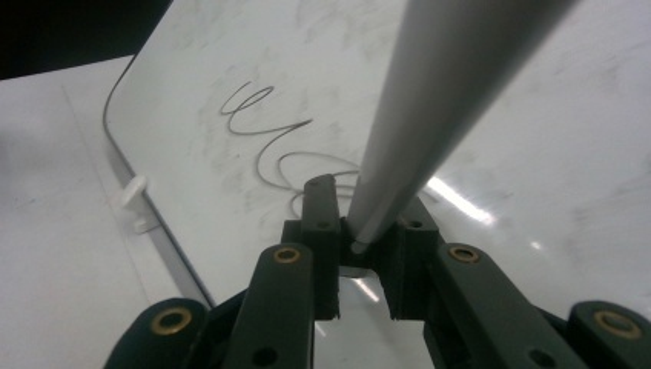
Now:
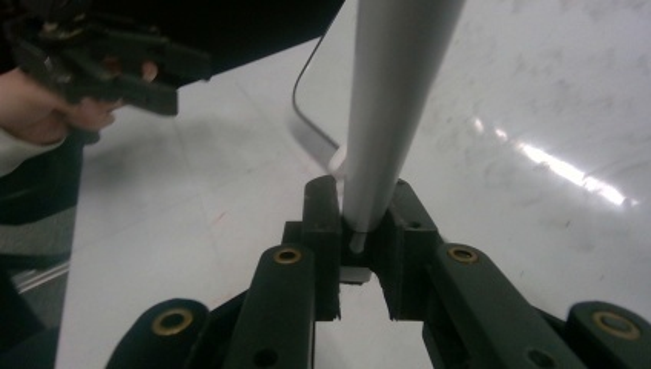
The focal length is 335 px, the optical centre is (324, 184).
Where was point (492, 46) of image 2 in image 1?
[281, 76]
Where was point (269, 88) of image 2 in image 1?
[100, 98]
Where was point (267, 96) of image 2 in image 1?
[94, 107]
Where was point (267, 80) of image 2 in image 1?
[101, 89]
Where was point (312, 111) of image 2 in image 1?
[118, 131]
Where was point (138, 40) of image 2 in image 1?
out of view
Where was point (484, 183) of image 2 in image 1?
[255, 232]
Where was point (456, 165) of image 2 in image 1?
[234, 208]
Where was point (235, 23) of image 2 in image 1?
[71, 18]
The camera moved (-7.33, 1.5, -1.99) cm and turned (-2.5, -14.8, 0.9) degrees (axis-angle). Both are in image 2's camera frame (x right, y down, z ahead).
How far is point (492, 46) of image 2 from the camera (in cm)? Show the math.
In image 1: (281, 76)
Lens distortion: small
With the camera's turn undone = (281, 76) rotated by (2.5, 14.8, -0.9) degrees = (366, 60)
Parallax in x = 366 - 492 = -126 px
Pixels from centre = 366 - 324 = 42 px
Depth = (focal length * move right - pixels from centre * move ahead) / parallax = (335 * (-7.33) - 42 * (-1.99)) / (-126) = (-2455.55 - (-83.58)) / (-126) = -2371.97 / (-126) = 18.8 cm
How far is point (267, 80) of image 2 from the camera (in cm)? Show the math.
In image 1: (101, 89)
Lens distortion: small
With the camera's turn undone = (101, 89) rotated by (2.5, 14.8, -0.9) degrees = (206, 88)
Parallax in x = 206 - 267 = -61 px
Pixels from centre = 206 - 324 = -118 px
Depth = (focal length * move right - pixels from centre * move ahead) / parallax = (335 * (-7.33) - (-118) * (-1.99)) / (-61) = (-2455.55 - 234.82) / (-61) = -2690.37 / (-61) = 44.1 cm
